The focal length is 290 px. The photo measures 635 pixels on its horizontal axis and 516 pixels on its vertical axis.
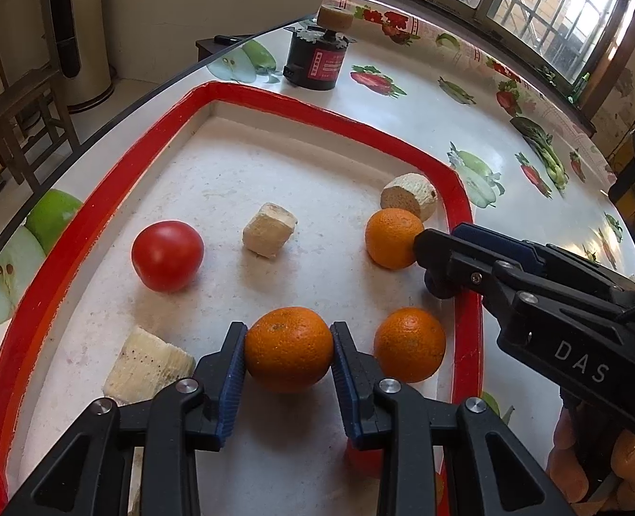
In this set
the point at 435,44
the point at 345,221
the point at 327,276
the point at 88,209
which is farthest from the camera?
the point at 435,44

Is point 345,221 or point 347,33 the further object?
point 347,33

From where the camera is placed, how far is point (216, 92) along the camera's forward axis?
179 mm

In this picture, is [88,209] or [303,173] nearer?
[88,209]

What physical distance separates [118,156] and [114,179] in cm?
3.8

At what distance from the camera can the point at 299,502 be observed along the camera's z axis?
9.4cm

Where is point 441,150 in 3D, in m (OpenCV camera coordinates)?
(0.129, -0.108, 0.267)

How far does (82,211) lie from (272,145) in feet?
0.440

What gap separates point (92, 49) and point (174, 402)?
1.891 m

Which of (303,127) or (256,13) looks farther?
(256,13)

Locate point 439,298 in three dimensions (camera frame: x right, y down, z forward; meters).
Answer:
(0.071, 0.023, 0.158)

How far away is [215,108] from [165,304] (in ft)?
0.497

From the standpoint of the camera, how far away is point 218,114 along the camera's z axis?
0.637 ft

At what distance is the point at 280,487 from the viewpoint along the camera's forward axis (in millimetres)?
96

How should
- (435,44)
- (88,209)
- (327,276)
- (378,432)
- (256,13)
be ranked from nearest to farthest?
(378,432) < (88,209) < (327,276) < (435,44) < (256,13)

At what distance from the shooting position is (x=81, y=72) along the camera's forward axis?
97.6cm

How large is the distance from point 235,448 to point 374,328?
0.292ft

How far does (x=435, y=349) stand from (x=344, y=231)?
86 millimetres

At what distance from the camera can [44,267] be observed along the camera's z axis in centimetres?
8.1

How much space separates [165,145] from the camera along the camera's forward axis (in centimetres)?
15.2

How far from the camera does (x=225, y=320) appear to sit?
0.415 feet

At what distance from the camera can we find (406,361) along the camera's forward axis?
0.116 meters

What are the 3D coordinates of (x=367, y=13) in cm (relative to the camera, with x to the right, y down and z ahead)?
(9.3, -39.2, 34.4)
